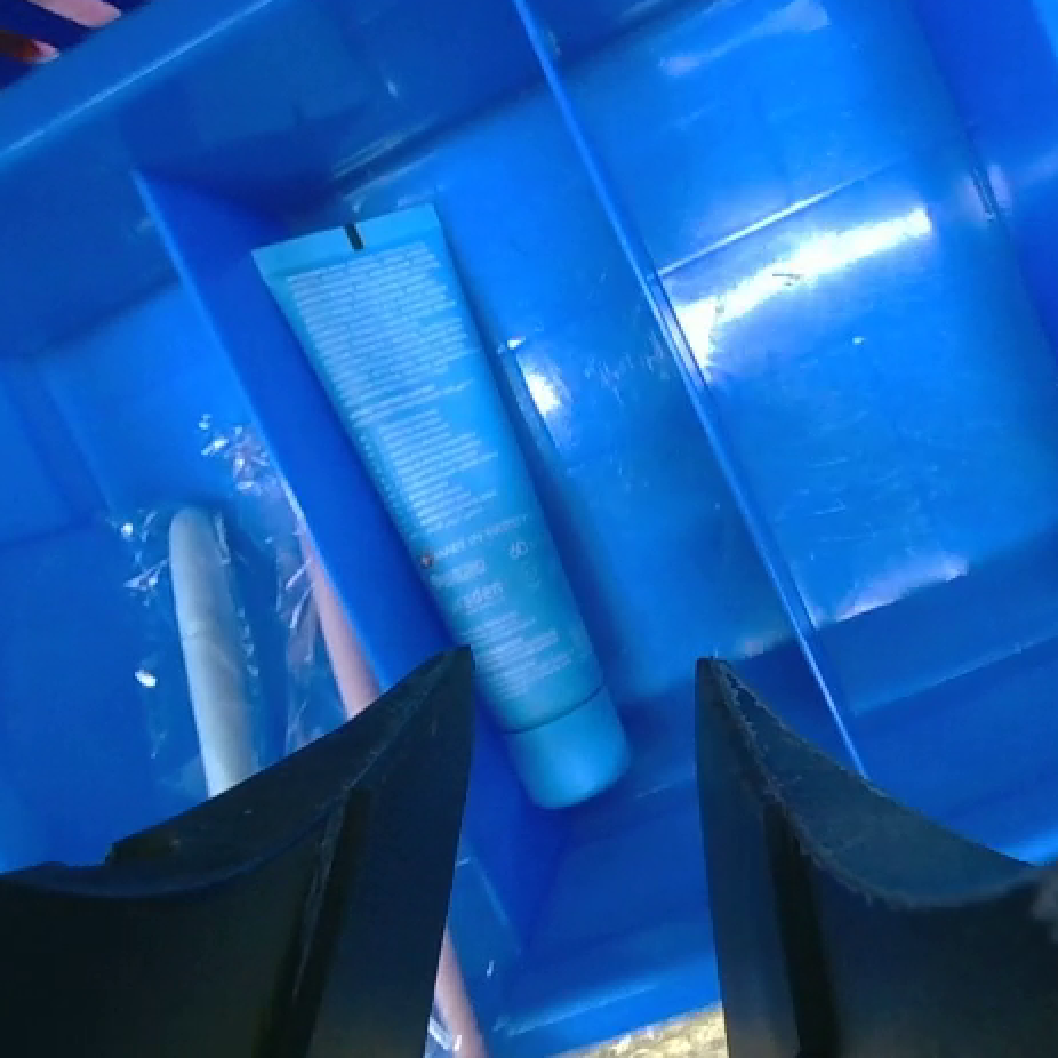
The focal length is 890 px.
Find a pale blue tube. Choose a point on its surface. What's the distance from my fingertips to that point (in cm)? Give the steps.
Where the fingertips would meet: at (582, 668), depth ≈ 14.8 cm
Pale blue tube: at (371, 295), depth ≈ 20.9 cm
Forward = object depth - fingertip depth = 20.9 - 14.8 = 6.1 cm
Right of the fingertips ≈ -5.3 cm
Down from the fingertips ≈ -7.7 cm
Total distance = √(forward² + right² + down²) = √(6.1² + (-5.3)² + (-7.7)²) = 11.2 cm
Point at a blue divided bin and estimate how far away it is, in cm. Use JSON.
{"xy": [908, 295], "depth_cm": 21.3}
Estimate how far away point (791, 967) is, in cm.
6.1
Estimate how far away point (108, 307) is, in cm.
22.3
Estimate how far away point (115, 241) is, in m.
0.190
